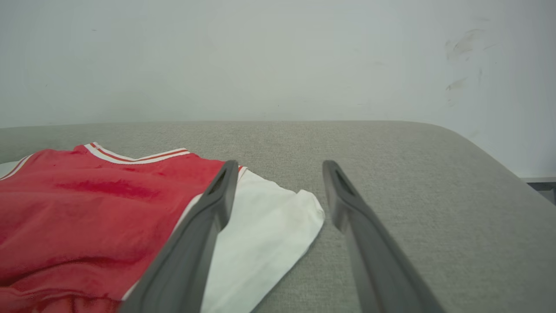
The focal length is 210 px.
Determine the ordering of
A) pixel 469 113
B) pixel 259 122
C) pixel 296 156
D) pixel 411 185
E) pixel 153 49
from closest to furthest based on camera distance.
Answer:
pixel 411 185 → pixel 296 156 → pixel 259 122 → pixel 153 49 → pixel 469 113

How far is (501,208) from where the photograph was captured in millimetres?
213

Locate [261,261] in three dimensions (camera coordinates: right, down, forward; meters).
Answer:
(-0.013, 0.084, 0.167)

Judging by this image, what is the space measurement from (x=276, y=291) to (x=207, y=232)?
107 millimetres

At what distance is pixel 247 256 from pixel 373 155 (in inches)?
8.13

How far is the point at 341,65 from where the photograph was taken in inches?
19.16

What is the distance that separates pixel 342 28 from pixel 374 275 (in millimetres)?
502

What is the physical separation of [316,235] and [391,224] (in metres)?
0.073

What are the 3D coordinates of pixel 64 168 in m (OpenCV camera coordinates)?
(-0.268, 0.017, 0.256)

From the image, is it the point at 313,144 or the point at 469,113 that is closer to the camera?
the point at 313,144

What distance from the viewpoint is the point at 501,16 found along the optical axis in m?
0.421

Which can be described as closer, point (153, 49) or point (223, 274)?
point (223, 274)

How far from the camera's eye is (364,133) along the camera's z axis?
13.56 inches

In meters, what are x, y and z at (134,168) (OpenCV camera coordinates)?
(-0.175, 0.016, 0.256)

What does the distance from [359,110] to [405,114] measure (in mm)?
122

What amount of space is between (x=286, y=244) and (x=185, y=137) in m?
0.243

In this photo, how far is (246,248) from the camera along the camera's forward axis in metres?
0.175

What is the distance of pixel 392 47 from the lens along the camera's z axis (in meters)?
0.463

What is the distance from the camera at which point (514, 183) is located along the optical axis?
0.815 ft

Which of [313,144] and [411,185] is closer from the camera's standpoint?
[411,185]

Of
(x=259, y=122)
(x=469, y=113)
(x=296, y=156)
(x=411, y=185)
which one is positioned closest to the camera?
(x=411, y=185)

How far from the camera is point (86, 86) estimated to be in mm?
526

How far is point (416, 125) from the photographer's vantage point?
1.245 feet
